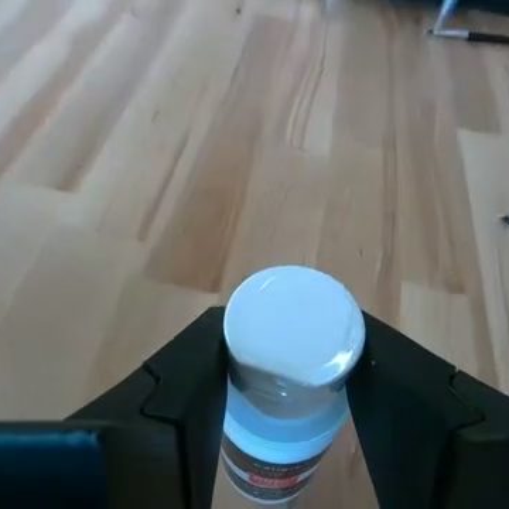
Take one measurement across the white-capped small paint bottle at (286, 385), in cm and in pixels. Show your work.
Physical size ≈ 2.2 cm
Edge pixels: (229, 384), (344, 386)
Size in the image = √((344 − 229)² + (386 − 384)²) = 115 px
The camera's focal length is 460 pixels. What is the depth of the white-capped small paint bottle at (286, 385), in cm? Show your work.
Distance = focal length × physical size / size in the image = 460 × 2.2 / 115 = 8.8 cm
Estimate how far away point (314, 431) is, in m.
0.095
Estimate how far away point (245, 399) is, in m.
0.091
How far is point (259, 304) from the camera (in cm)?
8.8
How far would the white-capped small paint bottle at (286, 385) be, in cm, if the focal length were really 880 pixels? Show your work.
Distance = focal length × physical size / size in the image = 880 × 2.2 / 115 = 16.8 cm
